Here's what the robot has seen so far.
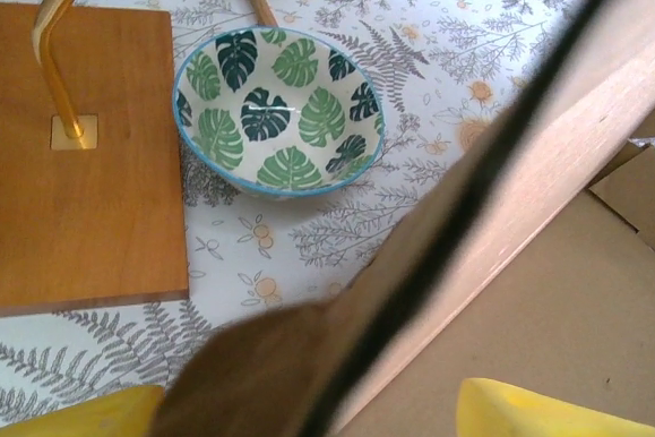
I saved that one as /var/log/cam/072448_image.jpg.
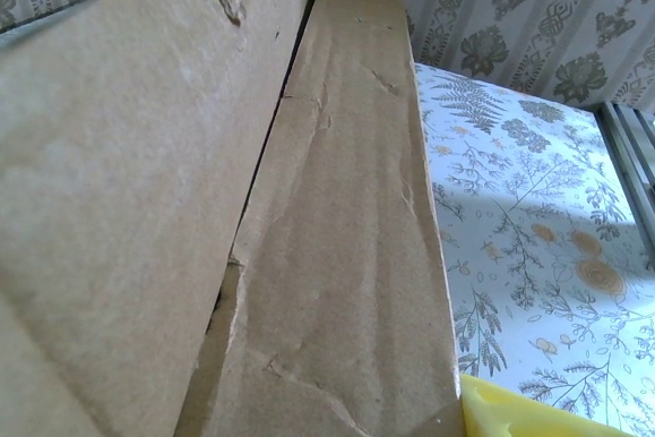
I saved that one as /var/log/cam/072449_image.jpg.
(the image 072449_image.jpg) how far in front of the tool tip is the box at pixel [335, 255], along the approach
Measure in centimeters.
1.2 centimeters

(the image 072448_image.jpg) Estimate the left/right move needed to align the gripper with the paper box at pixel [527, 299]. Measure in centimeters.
right: 14.8 centimeters

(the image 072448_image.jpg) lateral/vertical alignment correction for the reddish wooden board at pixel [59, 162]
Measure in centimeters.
left: 14.4 centimeters / up: 0.4 centimeters

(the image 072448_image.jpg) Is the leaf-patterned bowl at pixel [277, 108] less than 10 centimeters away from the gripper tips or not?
no

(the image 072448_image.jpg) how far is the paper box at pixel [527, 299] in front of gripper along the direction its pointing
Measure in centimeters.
18.2 centimeters

